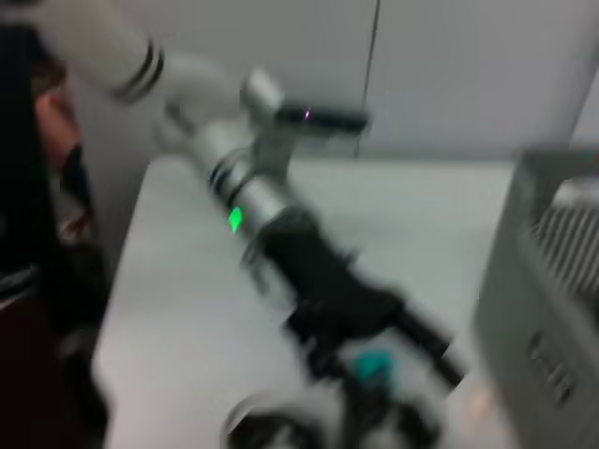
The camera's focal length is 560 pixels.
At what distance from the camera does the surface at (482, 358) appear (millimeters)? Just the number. 509
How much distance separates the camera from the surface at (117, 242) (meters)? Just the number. 0.895
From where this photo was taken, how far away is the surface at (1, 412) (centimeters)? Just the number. 90.3
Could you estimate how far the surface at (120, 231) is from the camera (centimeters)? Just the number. 88.3
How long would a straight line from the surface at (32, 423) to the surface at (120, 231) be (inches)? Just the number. 15.8
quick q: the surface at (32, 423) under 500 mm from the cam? no
